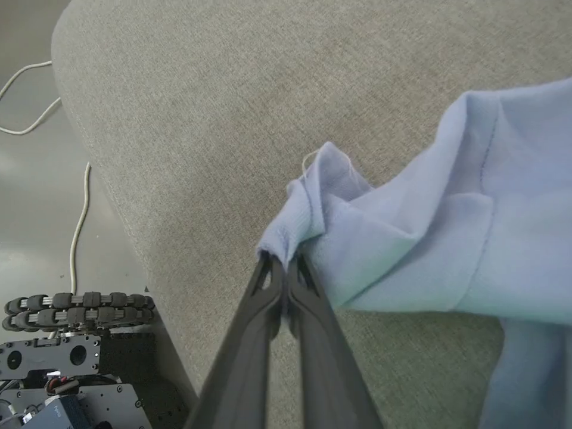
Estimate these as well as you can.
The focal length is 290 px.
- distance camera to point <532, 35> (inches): 6
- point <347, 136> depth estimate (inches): 6
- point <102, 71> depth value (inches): 9
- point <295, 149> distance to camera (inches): 7
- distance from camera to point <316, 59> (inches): 7
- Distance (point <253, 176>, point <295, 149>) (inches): 1
